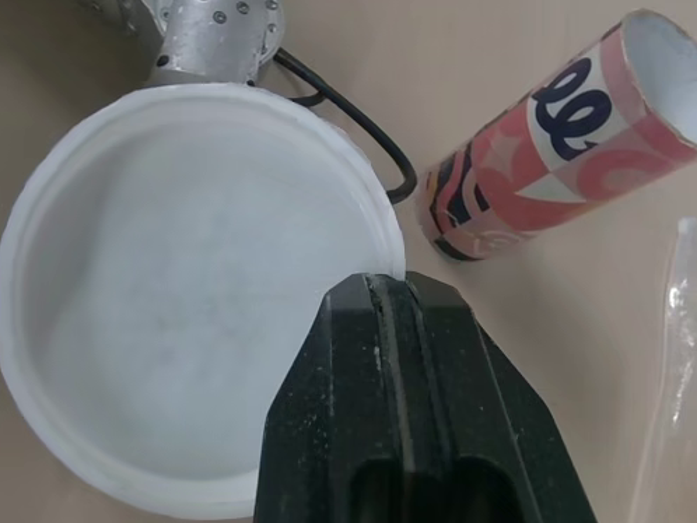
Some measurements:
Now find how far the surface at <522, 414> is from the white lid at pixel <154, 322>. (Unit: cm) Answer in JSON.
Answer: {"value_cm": 8.1}
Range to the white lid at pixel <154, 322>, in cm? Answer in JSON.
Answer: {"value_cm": 11.6}
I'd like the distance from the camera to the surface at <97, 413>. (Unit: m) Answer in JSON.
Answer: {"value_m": 0.107}
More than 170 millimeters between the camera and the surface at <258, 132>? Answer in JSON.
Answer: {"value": false}
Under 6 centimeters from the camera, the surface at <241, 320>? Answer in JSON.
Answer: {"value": false}
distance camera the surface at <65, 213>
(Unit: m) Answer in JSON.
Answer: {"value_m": 0.104}
